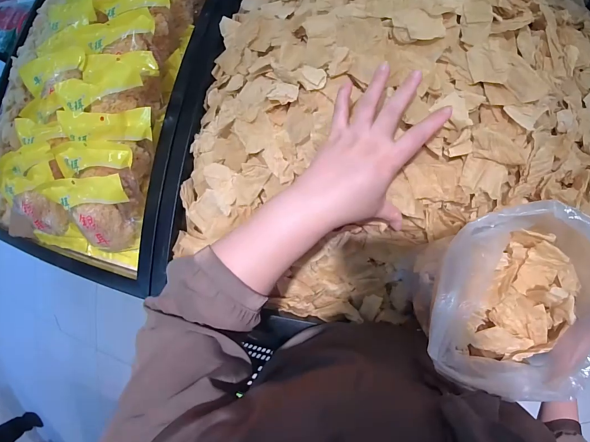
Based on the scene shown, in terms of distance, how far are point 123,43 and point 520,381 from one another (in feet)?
2.415

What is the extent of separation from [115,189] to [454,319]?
0.473 metres

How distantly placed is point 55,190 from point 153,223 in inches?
7.90

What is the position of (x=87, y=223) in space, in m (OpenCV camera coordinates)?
(-0.366, 0.007, 0.522)

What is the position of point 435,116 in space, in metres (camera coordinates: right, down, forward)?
(0.133, -0.102, 0.301)

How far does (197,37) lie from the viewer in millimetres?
556

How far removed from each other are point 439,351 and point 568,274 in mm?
195

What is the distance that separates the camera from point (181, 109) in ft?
1.793

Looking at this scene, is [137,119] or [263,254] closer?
[263,254]

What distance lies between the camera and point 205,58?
543 millimetres

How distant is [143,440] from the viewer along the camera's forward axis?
6.87 inches

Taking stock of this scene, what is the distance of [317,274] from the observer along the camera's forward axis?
493 mm

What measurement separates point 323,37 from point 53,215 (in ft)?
1.946

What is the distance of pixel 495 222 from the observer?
0.806 ft

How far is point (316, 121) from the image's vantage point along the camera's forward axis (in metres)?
0.383

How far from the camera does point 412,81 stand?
29.9cm

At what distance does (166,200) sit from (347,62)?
34.8cm

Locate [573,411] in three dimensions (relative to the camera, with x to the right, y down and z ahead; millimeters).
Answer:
(391, 293, 319)

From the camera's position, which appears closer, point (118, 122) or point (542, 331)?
point (542, 331)

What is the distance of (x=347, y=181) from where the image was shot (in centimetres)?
31.6
